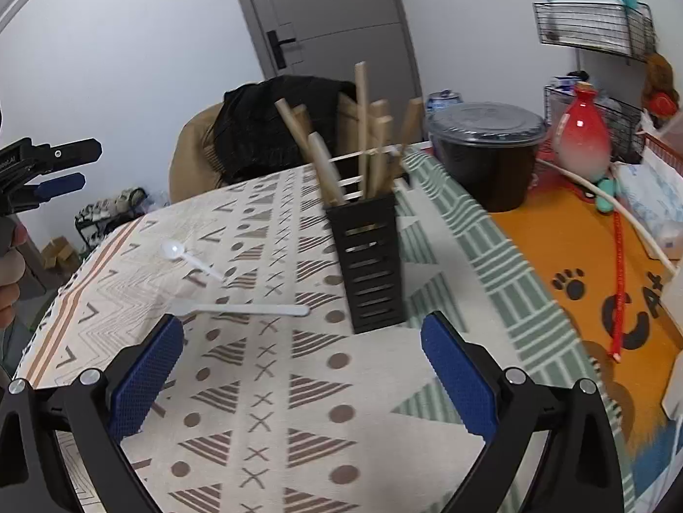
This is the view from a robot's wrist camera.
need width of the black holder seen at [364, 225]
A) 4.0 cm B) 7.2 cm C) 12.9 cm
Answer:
A
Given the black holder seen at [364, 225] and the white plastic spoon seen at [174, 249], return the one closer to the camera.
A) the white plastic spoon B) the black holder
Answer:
B
